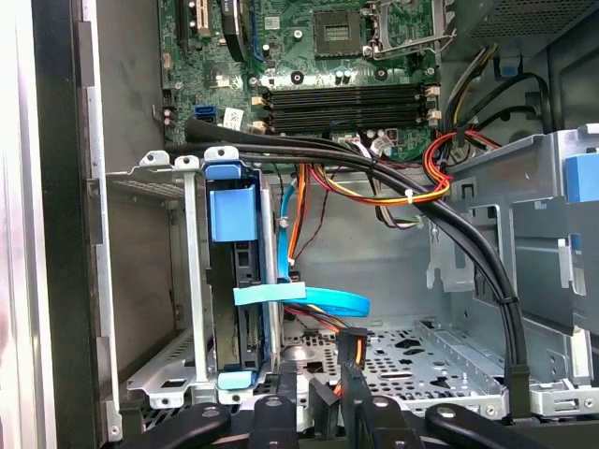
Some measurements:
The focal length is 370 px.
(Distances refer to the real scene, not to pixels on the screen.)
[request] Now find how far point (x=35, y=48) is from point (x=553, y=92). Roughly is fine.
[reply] 39 cm.
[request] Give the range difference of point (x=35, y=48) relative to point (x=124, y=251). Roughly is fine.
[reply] -8 cm.
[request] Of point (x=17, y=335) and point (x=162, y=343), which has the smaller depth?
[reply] Point (x=162, y=343).
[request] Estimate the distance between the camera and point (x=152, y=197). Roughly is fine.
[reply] 30 cm.
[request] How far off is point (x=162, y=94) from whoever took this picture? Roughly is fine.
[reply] 32 cm.
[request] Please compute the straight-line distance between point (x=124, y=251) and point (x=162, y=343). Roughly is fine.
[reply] 9 cm.
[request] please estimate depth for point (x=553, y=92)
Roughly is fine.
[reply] 33 cm.
